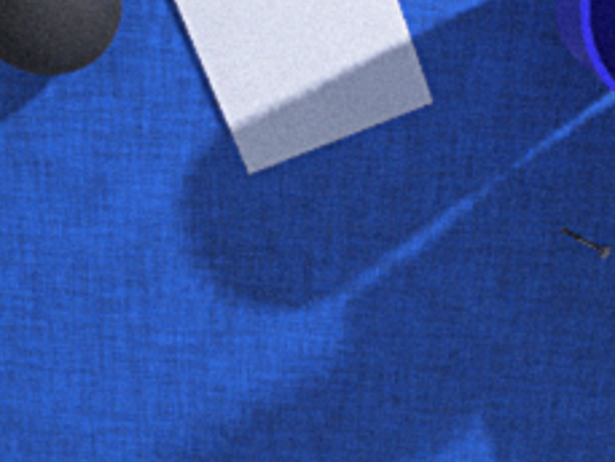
The tile @ column 302, row 36 is at a depth of forty centimetres.
The picture puts the point at column 261, row 103 at a depth of forty-one centimetres.
The point at column 52, row 132 is at a depth of forty-two centimetres.
The camera depth at the point at column 103, row 116 is forty-two centimetres.
Looking through the camera, the point at column 380, row 12 is about forty centimetres away.
In camera coordinates, the point at column 576, row 175 has a depth of forty-one centimetres.
The point at column 12, row 444 lies at roughly forty-seven centimetres from the camera.
